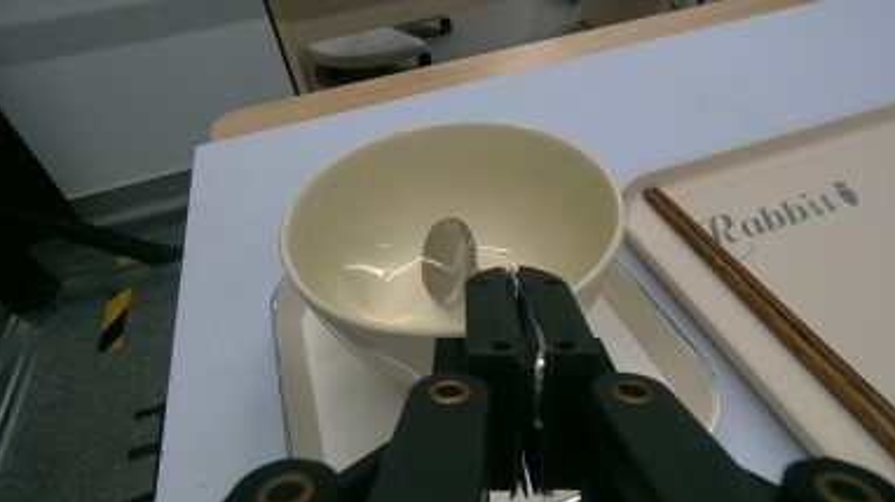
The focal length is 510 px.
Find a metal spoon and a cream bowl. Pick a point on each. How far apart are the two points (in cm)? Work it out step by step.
Metal spoon: at (448, 259), depth: about 22.6 cm
Cream bowl: at (371, 224), depth: about 22.6 cm
Offset across the image: about 3.8 cm
Depth offset = 22.6 - 22.6 = 0.0 cm
Distance = sqrt(offset across the image^2 + depth offset^2) = sqrt(3.8^2 + 0.0^2) = 3.8 cm
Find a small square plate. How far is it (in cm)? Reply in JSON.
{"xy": [315, 399], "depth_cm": 20.8}
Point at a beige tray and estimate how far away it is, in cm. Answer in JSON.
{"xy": [851, 268], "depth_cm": 23.1}
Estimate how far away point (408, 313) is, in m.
0.224
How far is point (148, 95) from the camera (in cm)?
123.0
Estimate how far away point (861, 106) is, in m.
0.327
